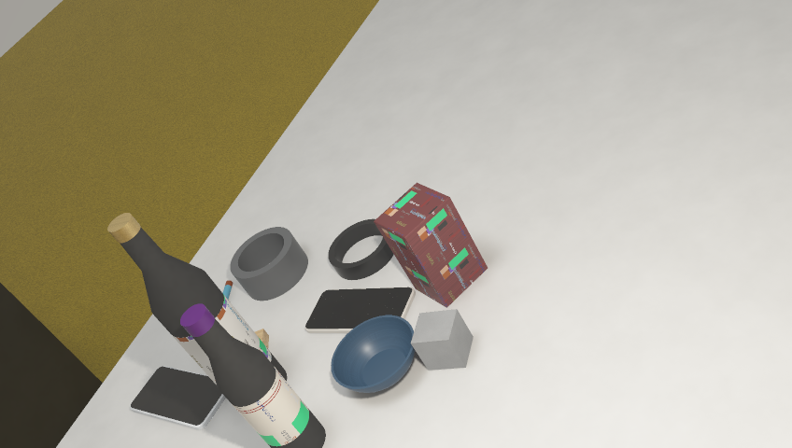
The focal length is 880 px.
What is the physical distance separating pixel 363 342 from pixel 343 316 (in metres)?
0.08

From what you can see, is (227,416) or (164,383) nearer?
(227,416)

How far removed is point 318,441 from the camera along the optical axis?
1005 mm

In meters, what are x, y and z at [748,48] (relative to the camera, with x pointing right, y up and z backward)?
(0.479, 0.239, -1.202)

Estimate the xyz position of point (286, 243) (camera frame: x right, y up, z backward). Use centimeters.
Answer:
(-15.6, -2.7, -125.9)

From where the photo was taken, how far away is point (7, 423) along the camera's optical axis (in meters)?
2.25

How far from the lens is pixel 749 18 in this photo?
49.26 inches

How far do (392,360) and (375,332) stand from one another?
44 millimetres

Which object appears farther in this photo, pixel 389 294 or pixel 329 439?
pixel 389 294

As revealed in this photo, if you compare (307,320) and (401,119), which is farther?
(401,119)

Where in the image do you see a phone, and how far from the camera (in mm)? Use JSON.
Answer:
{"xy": [179, 398], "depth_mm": 1174}

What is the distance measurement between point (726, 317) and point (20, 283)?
2848 mm

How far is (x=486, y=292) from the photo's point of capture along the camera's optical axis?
1077 millimetres

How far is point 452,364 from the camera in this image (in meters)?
1.00

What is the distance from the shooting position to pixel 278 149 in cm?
158.0

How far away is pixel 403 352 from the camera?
1056 mm

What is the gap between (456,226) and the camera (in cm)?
105.6

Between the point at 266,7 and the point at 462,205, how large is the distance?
124.59 inches
